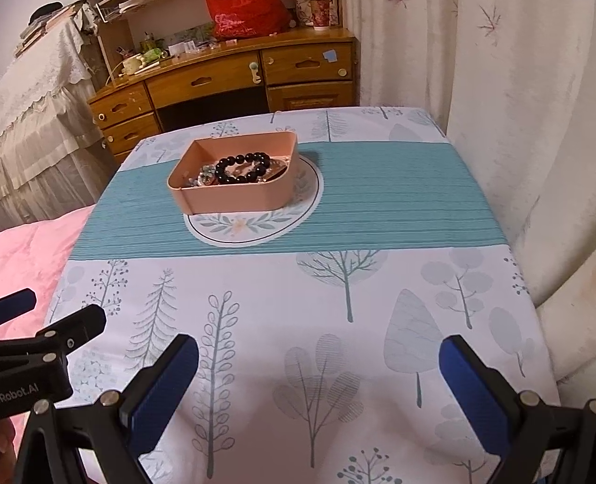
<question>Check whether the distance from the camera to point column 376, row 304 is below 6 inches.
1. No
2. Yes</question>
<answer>1</answer>
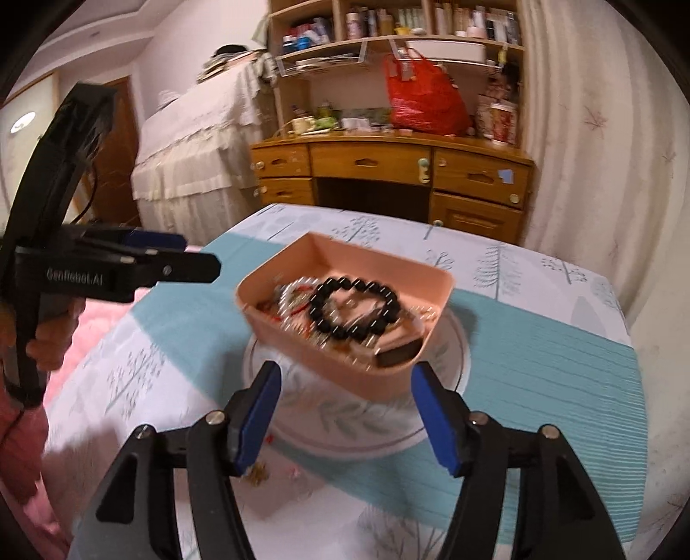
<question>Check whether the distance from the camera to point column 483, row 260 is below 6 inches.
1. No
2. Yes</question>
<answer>1</answer>
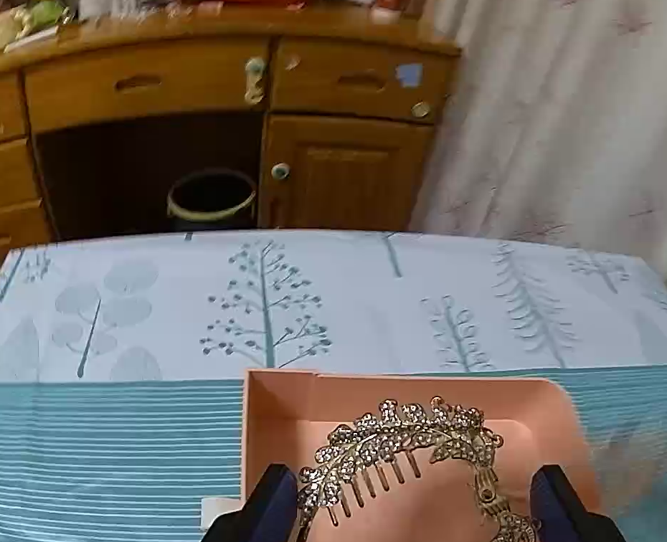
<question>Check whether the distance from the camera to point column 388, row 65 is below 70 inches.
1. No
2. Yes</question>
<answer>2</answer>
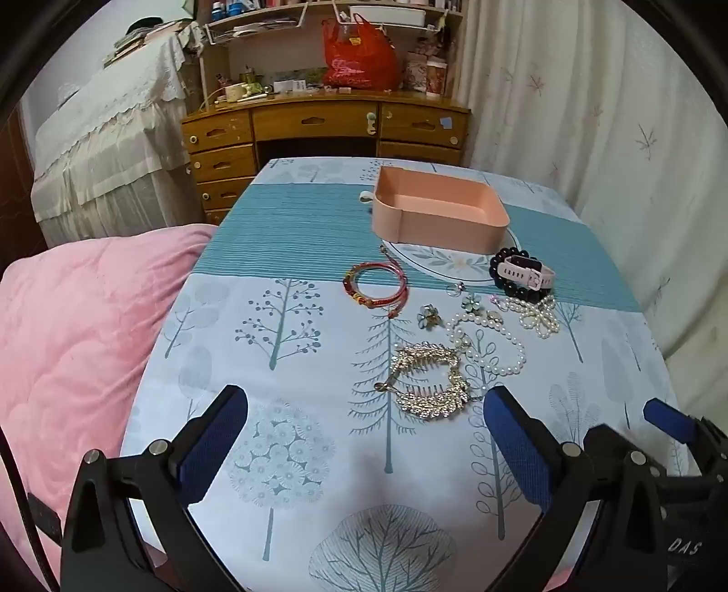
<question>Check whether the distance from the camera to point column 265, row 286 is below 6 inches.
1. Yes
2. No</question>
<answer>2</answer>
